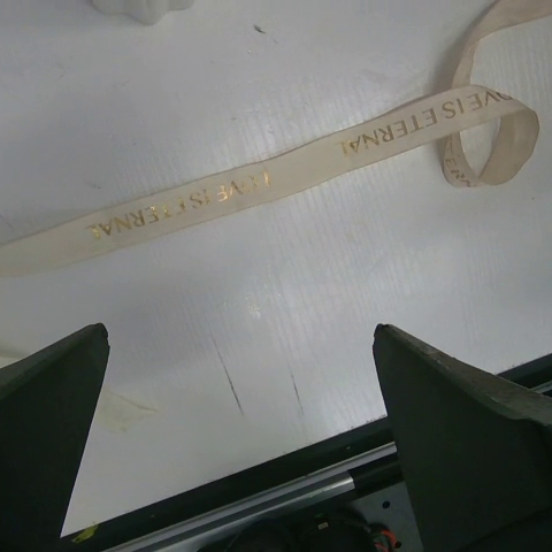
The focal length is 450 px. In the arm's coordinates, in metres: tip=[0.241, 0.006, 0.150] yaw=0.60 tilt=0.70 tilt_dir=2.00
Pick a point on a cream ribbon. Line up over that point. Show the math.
Cream ribbon: pixel (429, 120)
Going straight down, the gripper lands at: (210, 267)
Error right in the image ≈ 0.138 m
Error up in the image ≈ 0.092 m
Image right, in the arm's axes = (cos(yaw), sin(yaw)) = (cos(0.60), sin(0.60)) = (0.825, 0.565)
Image up, in the arm's axes = (-sin(yaw), cos(yaw)) = (-0.565, 0.825)
Move = error right * image right + error up * image up = 0.138 * (0.825, 0.565) + 0.092 * (-0.565, 0.825) = (0.062, 0.154) m
New position = tip + move = (0.241, 0.006) + (0.062, 0.154) = (0.303, 0.160) m
Distance to move = sqrt(0.062^2 + 0.154^2) = 0.166 m
Lined up to begin with (within 0.02 m)? 0.166 >= 0.02, so no
